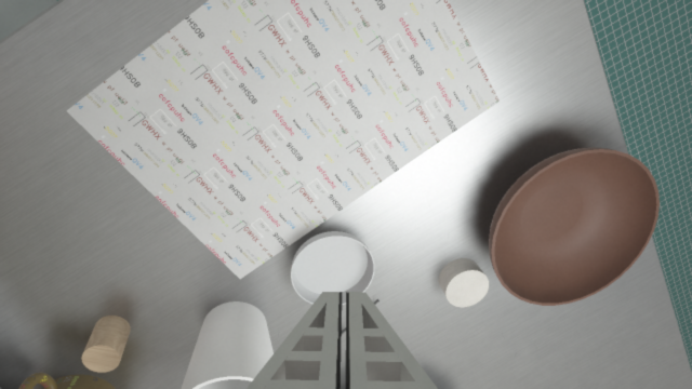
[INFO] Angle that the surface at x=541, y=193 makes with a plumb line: 89°
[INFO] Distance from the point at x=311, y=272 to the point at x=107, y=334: 195 mm
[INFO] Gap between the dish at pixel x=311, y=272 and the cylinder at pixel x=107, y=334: 165 mm
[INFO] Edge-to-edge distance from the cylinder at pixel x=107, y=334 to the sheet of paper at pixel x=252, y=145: 113 mm
